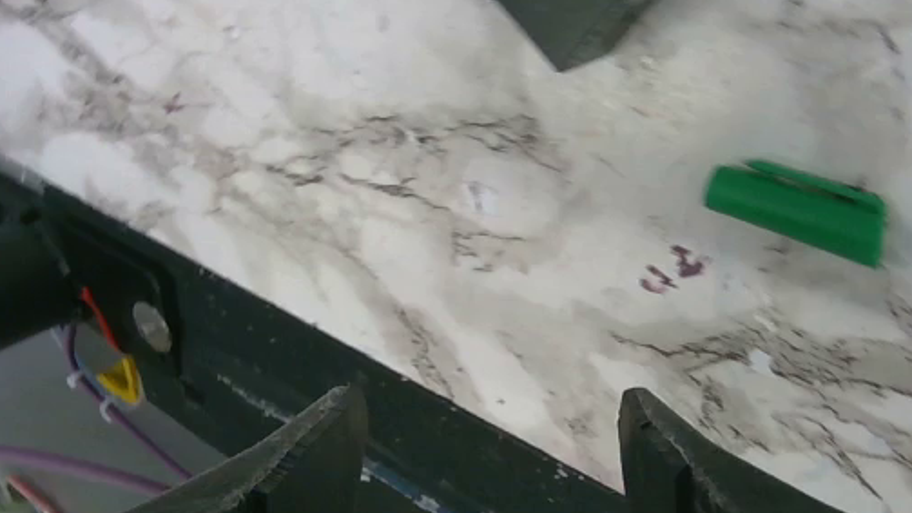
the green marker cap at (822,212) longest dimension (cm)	3.9
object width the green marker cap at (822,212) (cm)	1.5
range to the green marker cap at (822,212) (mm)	158
